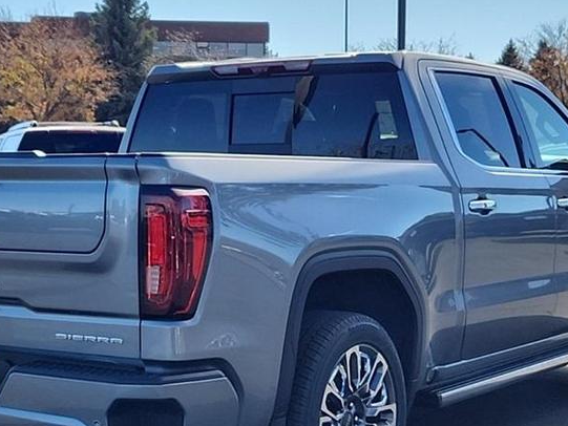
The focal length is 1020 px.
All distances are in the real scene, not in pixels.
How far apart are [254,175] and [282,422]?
944mm

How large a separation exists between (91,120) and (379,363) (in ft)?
120

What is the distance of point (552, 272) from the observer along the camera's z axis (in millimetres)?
5701

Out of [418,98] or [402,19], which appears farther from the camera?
[402,19]

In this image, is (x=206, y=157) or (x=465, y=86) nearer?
(x=206, y=157)

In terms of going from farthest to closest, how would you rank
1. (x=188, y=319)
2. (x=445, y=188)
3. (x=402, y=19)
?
(x=402, y=19) → (x=445, y=188) → (x=188, y=319)

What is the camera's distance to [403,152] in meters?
4.98

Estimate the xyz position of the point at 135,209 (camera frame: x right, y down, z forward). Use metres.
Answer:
(-0.50, -0.01, 3.42)

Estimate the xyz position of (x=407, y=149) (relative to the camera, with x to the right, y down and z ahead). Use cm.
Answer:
(60, -31, 497)

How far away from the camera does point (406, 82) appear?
5.03 meters

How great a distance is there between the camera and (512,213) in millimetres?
5304

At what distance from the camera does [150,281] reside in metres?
3.41

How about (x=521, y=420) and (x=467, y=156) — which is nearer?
(x=467, y=156)

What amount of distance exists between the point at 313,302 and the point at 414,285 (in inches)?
19.4

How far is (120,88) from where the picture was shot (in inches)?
1809

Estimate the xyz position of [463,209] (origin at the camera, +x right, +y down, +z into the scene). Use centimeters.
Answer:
(86, -2, 490)

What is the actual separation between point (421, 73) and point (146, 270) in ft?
7.35

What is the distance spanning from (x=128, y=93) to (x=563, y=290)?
41123mm

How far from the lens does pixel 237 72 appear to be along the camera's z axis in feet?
18.2

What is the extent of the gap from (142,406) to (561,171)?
11.2ft

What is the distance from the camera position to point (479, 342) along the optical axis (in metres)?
5.13

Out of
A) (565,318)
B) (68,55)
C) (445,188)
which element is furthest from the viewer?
(68,55)

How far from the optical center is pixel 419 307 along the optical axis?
458 centimetres
